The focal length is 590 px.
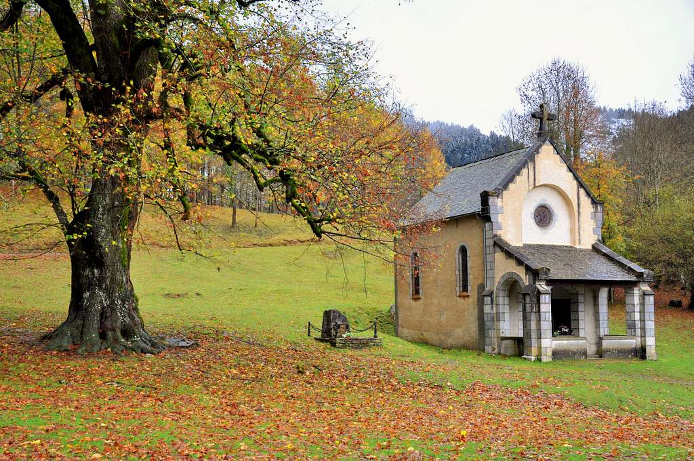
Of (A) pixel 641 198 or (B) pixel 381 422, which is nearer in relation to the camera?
(B) pixel 381 422

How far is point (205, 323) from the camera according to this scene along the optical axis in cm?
2414

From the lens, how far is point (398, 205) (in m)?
19.9

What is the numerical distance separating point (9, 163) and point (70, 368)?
4.90m

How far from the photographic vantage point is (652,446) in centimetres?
1064

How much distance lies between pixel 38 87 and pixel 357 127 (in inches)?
330

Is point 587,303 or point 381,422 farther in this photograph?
point 587,303

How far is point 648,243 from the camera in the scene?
37.9m

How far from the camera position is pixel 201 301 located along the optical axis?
1280 inches

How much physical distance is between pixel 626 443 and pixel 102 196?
43.5 feet

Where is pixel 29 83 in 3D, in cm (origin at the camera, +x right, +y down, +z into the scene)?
(-857, -398, 1595)

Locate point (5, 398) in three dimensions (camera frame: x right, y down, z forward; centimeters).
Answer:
(-603, 297, 1043)

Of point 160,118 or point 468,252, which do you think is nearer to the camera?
point 160,118

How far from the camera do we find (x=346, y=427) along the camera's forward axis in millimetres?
10844

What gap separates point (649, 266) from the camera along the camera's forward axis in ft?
125

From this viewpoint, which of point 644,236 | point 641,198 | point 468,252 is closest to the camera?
point 468,252

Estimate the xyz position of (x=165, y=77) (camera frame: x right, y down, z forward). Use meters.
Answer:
(-4.21, -3.53, 13.66)

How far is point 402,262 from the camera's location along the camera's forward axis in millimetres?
30000

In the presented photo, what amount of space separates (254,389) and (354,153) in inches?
228

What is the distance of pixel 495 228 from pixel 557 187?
12.5ft

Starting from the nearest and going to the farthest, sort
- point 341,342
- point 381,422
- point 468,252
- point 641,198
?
point 381,422 < point 341,342 < point 468,252 < point 641,198

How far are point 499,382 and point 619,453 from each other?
21.8ft

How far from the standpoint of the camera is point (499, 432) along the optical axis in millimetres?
11195
